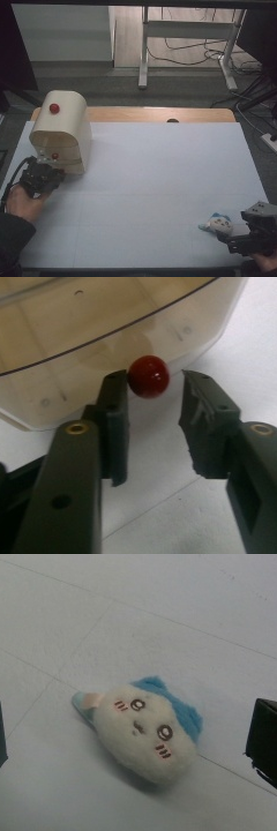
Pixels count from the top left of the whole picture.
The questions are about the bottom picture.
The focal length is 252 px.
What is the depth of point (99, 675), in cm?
19.5
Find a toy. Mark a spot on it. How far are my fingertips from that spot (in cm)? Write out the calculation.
Where the fingertips would meet: pixel (122, 706), depth ≈ 11.2 cm
Toy: pixel (144, 727), depth ≈ 13.6 cm
Ahead = object depth - fingertip depth = 13.6 - 11.2 = 2.4 cm
Right of the fingertips ≈ 1.4 cm
Down from the fingertips ≈ 1.3 cm
Total distance = √(ahead² + right² + down²) = √(2.4² + 1.4² + 1.3²) = 3.1 cm
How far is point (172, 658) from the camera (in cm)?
19.5
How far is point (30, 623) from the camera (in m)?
0.227
